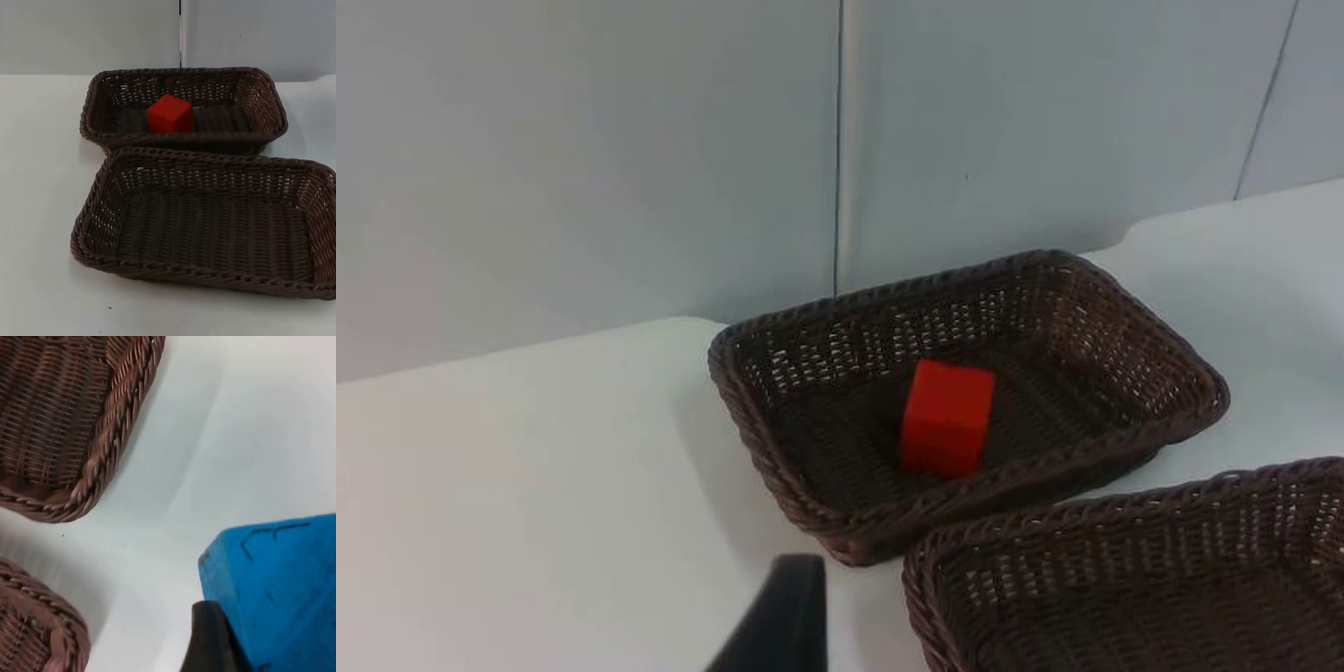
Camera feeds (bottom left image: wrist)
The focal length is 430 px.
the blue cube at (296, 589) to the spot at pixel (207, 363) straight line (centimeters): 35.0
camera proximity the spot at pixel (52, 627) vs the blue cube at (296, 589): blue cube at (296, 589)
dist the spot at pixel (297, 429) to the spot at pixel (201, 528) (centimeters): 12.7
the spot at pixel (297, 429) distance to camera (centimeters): 39.3
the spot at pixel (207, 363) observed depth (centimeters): 40.9
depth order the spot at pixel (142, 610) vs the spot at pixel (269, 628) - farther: spot at pixel (142, 610)
